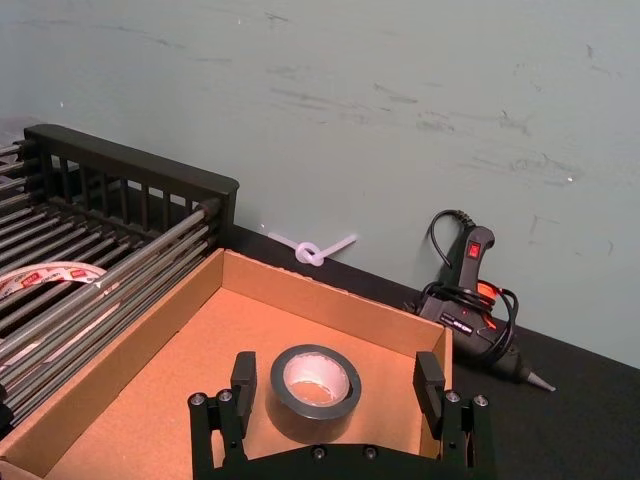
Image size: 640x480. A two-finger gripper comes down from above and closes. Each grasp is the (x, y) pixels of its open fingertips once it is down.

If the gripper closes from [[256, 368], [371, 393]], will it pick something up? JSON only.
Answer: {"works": true}

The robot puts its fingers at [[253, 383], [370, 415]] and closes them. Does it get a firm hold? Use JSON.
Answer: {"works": true}

